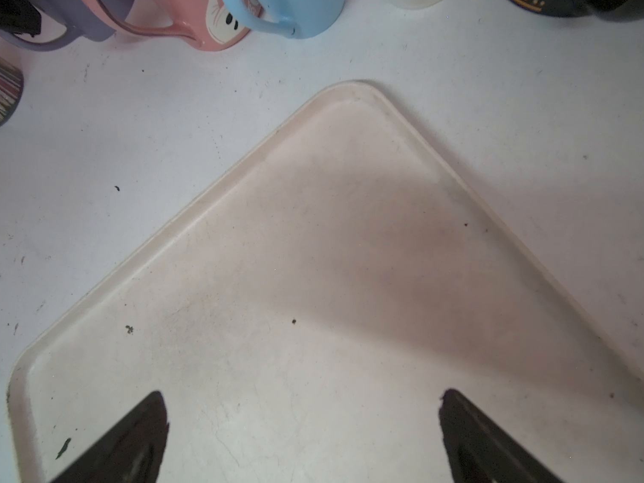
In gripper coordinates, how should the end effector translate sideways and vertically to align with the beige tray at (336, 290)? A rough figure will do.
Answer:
Right 3 cm and down 2 cm
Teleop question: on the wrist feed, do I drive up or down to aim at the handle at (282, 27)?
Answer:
Up
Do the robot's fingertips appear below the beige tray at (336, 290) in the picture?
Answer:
Yes
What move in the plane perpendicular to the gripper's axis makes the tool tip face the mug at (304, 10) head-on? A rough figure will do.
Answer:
Right 1 cm and up 13 cm
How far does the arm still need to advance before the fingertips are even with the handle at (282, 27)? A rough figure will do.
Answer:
19 cm
